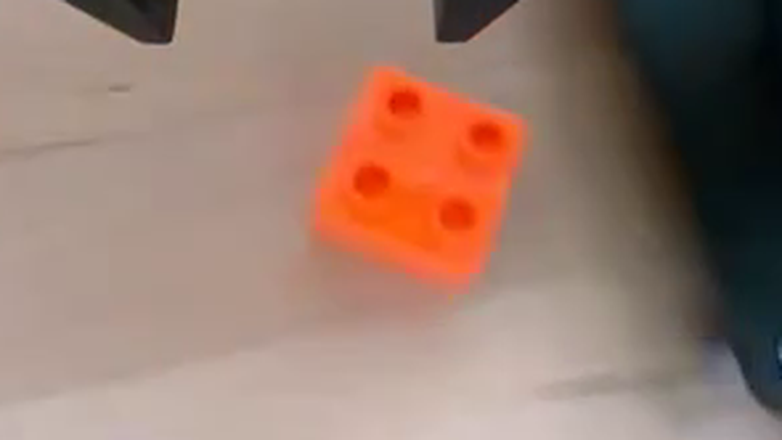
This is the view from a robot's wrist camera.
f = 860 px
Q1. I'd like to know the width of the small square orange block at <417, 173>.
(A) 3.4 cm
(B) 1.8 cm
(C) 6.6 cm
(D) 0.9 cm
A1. (A)

